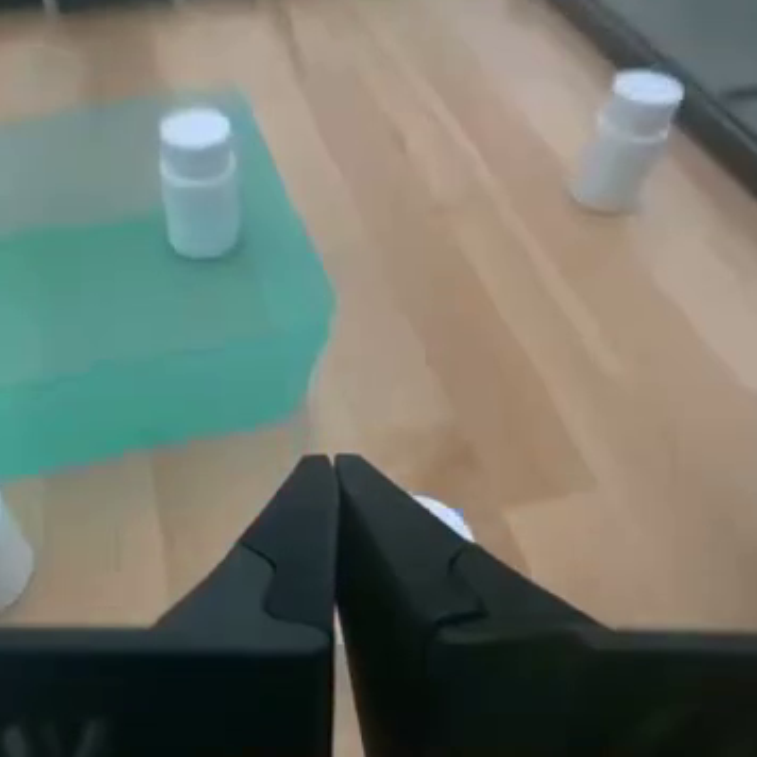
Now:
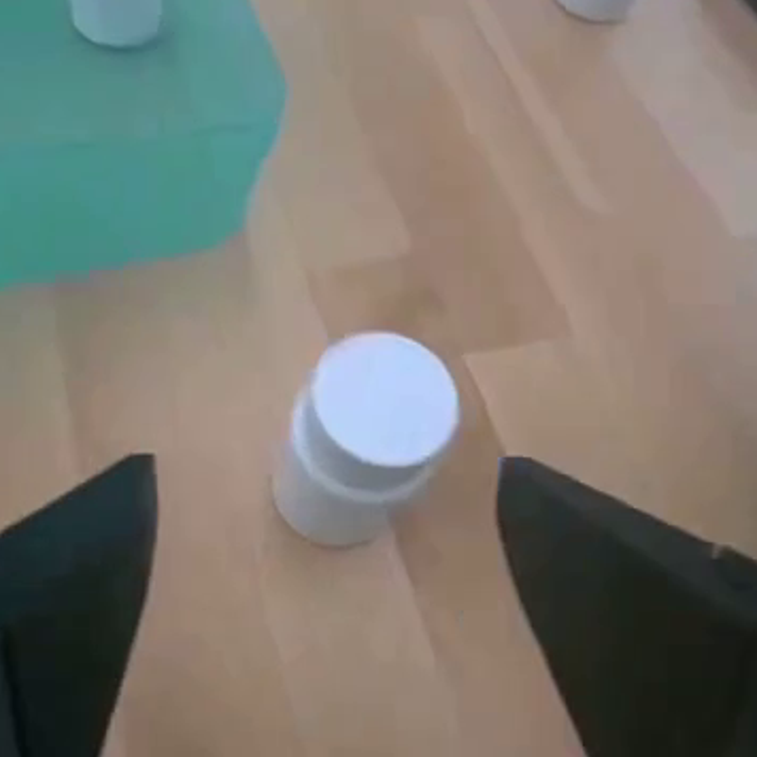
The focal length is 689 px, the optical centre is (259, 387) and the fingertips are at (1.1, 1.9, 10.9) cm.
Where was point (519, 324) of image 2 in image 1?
[550, 479]
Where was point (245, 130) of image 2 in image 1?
[302, 334]
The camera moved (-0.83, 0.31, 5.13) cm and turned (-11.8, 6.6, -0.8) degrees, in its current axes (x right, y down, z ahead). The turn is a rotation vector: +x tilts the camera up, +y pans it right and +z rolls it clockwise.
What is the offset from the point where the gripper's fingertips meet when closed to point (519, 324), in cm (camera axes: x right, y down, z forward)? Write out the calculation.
In image 1: (550, 479)
Lens distortion: small
Without the rotation = (550, 479) rotated by (11.8, -6.6, 0.8) degrees = (458, 339)
Shift in x = 458 − 519 = -61 px
Pixels from centre = 458 − 259 = 199 px
Depth = (focal length × move right − pixels from centre × move ahead) / shift = (689 × (-0.83) − 199 × 5.13) / (-61) = (-571.87 − 1020.87) / (-61) = -1592.74 / (-61) = 26.1 cm
Right of the camera = (x − centre x) × depth / focal length = (519 − 259) × 26.1 / 689 = 9.8 cm
Down from the camera = (y − centre y) × depth / focal length = (324 − 387) × 26.1 / 689 = -2.4 cm
From the fingertips = (right, down, depth) − fingertips = (9.8, -2.4, 26.1) − (1.1, 1.9, 10.9) = (8.7, -4.3, 15.2) cm
Between the fingers? no
